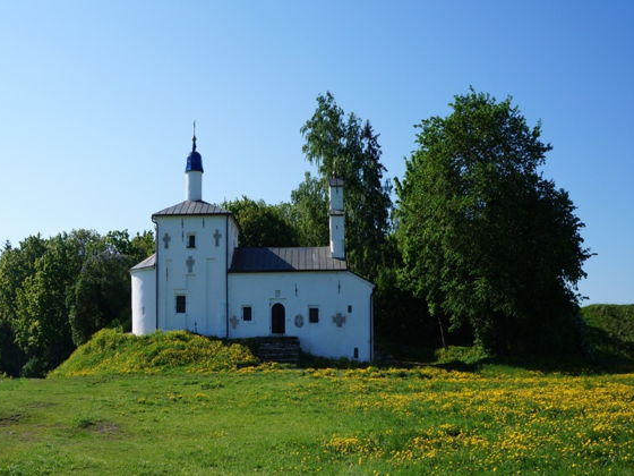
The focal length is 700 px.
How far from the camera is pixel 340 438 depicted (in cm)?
1510

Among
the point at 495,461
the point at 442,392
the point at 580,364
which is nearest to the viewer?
the point at 495,461

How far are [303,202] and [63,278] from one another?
17.5 metres

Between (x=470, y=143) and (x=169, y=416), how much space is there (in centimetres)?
2177

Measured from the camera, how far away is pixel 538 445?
12759 millimetres

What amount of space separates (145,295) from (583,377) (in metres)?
22.7

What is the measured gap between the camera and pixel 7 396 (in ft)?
76.4

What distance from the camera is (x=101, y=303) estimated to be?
1814 inches

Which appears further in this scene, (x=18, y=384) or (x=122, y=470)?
(x=18, y=384)

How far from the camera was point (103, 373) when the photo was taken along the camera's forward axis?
31364 millimetres

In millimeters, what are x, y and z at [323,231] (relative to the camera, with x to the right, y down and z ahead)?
(452, -448, 50063)

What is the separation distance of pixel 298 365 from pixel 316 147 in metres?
20.3

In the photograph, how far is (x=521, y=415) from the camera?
51.9 ft

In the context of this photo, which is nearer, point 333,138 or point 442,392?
point 442,392

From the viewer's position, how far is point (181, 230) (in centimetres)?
3768

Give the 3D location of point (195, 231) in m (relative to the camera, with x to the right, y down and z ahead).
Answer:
(-6.54, -0.34, 37.73)

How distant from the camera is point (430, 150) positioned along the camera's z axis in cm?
3599

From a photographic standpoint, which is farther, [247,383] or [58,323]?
[58,323]

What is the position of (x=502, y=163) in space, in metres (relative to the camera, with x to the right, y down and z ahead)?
(9.22, -3.70, 34.64)

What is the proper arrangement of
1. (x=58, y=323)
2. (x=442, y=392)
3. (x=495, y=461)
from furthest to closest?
(x=58, y=323), (x=442, y=392), (x=495, y=461)

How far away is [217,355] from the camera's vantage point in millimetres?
32565

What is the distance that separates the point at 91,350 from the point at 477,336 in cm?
2018

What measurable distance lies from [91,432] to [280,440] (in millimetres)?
5354
